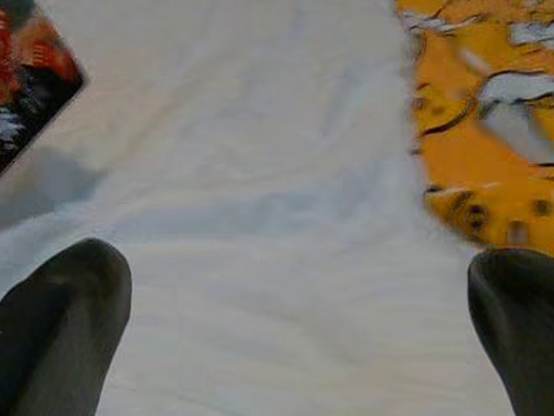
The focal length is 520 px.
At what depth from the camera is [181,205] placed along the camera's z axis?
33.5 cm

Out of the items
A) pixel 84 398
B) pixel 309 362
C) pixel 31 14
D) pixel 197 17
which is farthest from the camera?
pixel 197 17

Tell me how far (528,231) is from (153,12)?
0.55 metres

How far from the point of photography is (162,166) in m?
0.37

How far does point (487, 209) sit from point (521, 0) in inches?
24.68

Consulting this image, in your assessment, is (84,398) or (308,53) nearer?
(84,398)

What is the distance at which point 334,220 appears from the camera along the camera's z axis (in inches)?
13.27

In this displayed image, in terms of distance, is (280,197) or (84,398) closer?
(84,398)

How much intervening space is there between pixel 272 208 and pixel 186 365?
0.14 metres

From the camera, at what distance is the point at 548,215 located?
0.32 metres

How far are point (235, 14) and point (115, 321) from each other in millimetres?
660

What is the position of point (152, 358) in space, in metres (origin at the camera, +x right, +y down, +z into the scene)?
(-0.056, 0.068, 0.230)

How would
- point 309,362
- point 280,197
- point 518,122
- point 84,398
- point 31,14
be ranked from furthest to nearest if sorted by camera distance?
point 518,122 > point 280,197 > point 31,14 > point 309,362 > point 84,398

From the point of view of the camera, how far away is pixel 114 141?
0.40 meters

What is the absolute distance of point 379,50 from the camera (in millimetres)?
613

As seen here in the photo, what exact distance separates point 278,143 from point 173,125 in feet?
0.29

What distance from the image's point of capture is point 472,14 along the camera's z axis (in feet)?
2.42

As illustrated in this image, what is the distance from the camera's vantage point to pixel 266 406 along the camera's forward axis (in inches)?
8.65

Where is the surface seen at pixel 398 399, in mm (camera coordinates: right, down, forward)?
(54, 86, 230)

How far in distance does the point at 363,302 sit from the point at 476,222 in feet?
0.36

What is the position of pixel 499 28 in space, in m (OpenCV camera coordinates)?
(0.288, -0.232, 0.680)

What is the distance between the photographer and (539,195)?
0.33m

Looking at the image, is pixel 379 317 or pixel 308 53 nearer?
pixel 379 317
